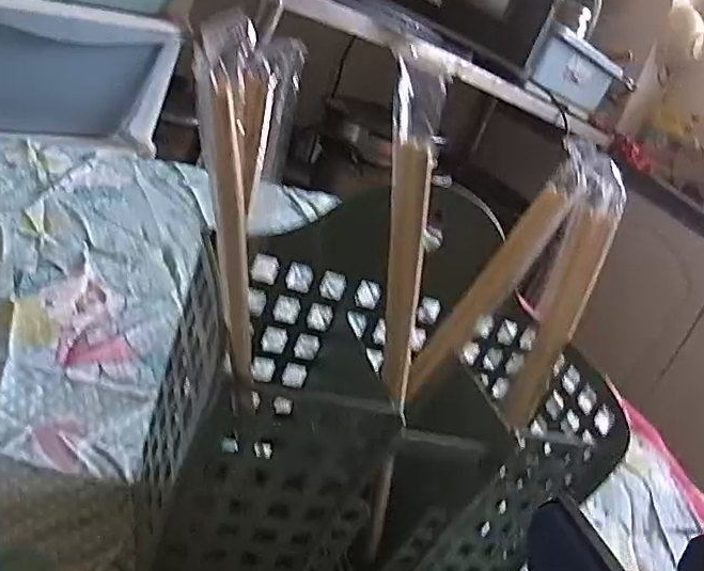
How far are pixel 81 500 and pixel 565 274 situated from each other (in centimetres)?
23.3

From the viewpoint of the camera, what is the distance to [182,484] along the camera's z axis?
19.4 centimetres

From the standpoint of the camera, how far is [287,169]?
117.6 cm

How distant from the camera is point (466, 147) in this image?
180.4 centimetres

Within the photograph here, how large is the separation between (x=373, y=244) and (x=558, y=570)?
0.17 m

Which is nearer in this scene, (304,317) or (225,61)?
(225,61)

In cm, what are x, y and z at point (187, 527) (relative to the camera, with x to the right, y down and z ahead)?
(-5.4, 8.1, 20.5)

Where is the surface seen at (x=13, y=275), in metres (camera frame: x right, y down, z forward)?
(-0.198, -0.008, 0.352)

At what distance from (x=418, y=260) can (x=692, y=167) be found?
188.5 centimetres

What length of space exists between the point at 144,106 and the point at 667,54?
5.554 feet

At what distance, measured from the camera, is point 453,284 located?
273 mm

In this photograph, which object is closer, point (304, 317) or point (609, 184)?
point (304, 317)

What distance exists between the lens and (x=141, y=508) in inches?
9.40

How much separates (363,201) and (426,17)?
68.3 cm

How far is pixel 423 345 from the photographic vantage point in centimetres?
27.9

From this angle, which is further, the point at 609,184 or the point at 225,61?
the point at 609,184

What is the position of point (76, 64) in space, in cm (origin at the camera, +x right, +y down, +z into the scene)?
(-28.4, -24.2, 63.1)

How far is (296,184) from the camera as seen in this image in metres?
1.17

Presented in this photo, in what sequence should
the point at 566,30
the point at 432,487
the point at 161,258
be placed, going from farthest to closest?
the point at 566,30 → the point at 161,258 → the point at 432,487

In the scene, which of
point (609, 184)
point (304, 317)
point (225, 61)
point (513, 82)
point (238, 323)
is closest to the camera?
point (225, 61)

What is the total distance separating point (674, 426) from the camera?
4.935 ft

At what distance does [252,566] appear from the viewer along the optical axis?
22.5cm

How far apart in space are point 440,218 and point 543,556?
17.2 centimetres
